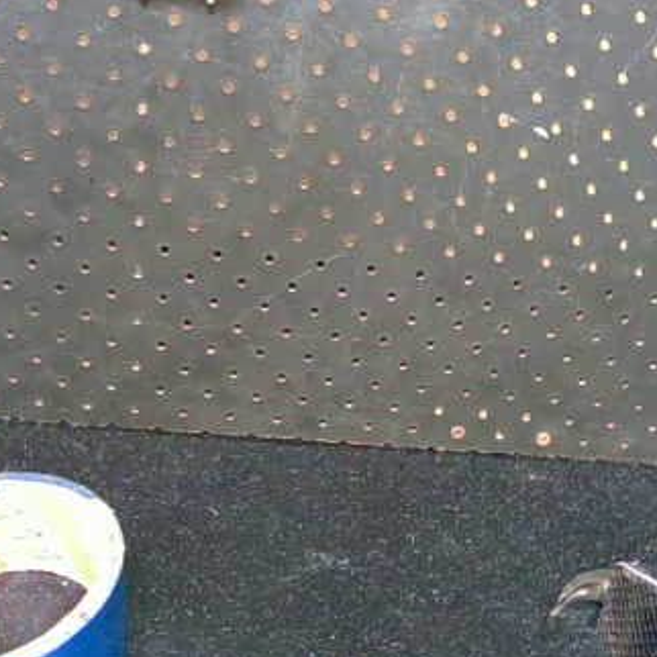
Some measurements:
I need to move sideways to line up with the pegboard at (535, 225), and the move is 10.9 cm right.
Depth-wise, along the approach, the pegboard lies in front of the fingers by 24.4 cm.
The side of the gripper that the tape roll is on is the left.
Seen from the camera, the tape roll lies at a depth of 25.5 cm.
